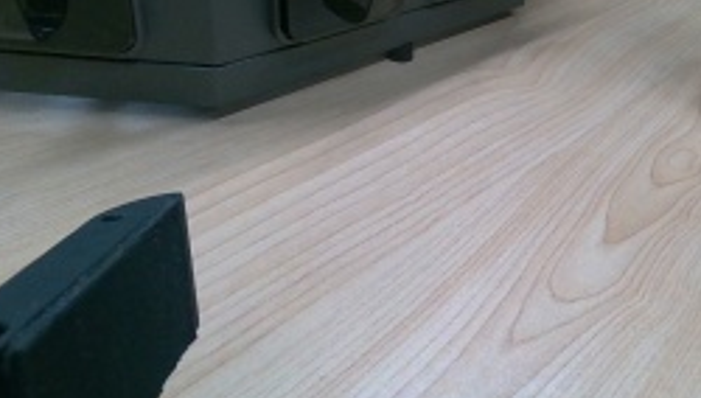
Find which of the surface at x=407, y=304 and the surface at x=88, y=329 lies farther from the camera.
surface at x=407, y=304
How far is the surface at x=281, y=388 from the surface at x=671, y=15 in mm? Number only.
449
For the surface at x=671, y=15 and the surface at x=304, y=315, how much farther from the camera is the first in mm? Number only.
267
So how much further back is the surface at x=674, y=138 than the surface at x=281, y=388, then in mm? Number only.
129
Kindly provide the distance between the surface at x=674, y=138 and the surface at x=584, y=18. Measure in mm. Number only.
173
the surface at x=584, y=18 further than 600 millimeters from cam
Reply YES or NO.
NO
